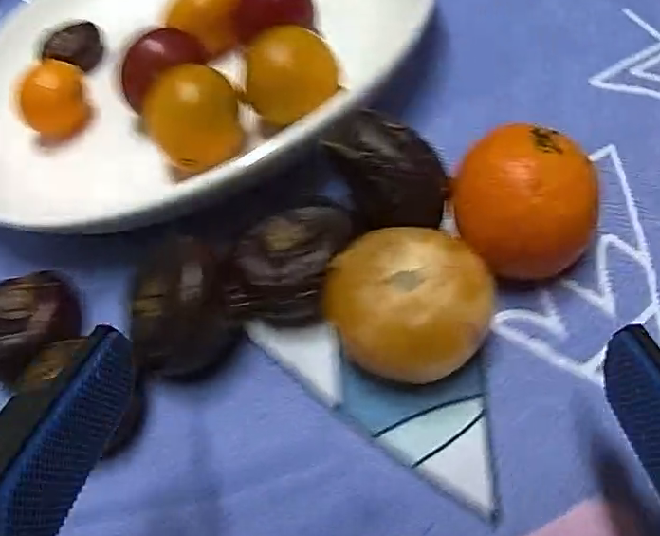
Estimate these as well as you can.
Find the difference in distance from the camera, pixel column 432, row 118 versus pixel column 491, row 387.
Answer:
2.5 inches
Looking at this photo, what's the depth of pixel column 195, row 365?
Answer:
6.5 inches
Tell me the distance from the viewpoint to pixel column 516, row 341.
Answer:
6.2 inches
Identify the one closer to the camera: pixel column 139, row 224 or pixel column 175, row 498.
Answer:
pixel column 175, row 498
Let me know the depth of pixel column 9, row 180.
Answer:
9.2 inches
